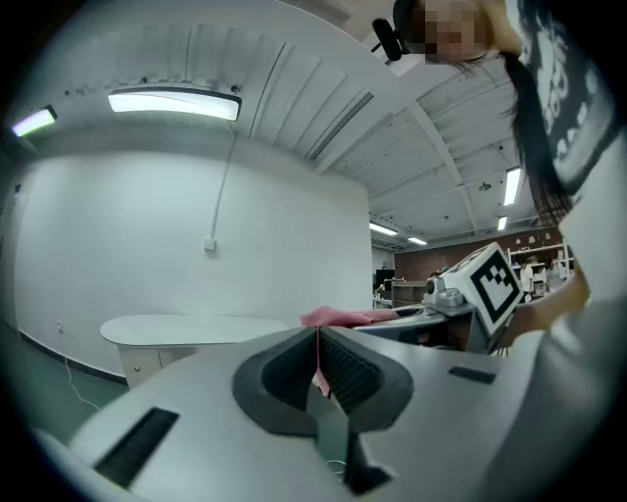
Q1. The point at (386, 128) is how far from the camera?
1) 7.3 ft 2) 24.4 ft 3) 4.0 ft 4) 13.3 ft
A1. 3) 4.0 ft

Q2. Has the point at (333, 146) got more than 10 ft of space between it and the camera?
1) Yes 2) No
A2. 2) No

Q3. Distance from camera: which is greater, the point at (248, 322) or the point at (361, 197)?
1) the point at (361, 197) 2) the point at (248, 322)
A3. 1) the point at (361, 197)

